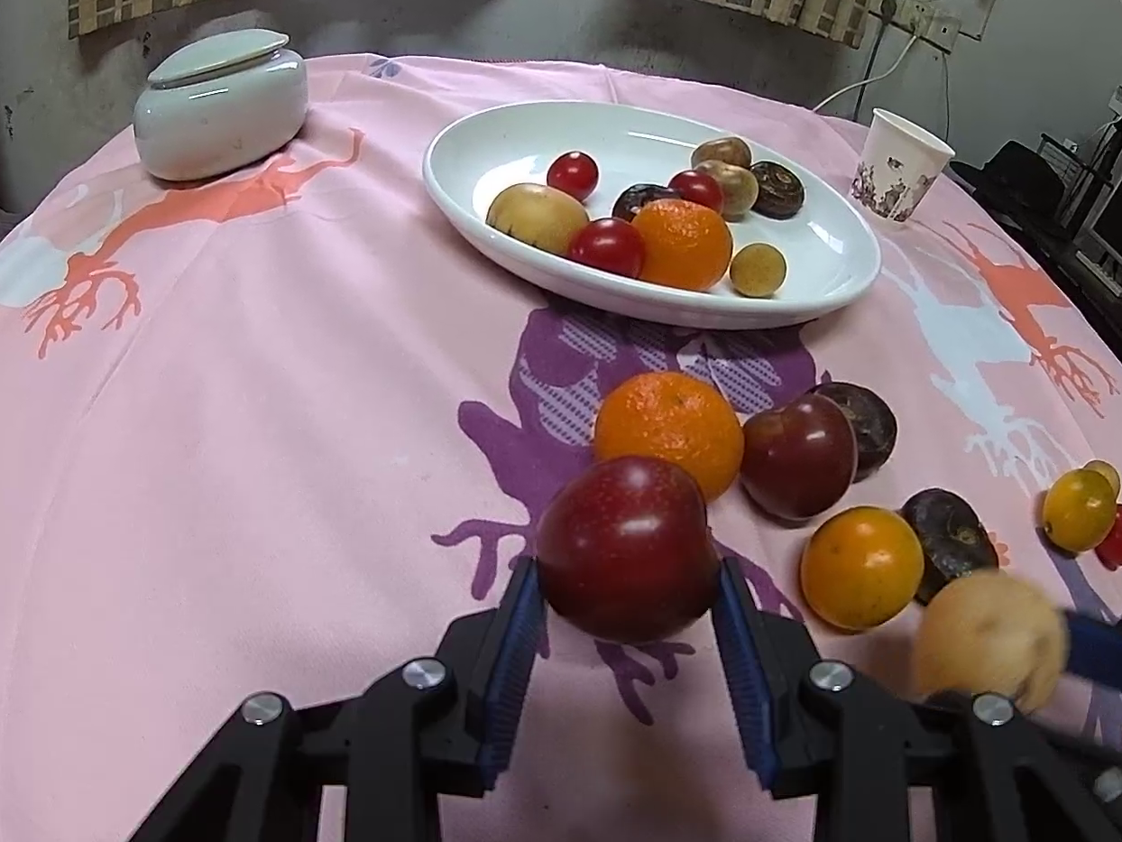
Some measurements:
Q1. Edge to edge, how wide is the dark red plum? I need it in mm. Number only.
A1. 36

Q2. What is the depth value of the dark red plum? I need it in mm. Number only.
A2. 103

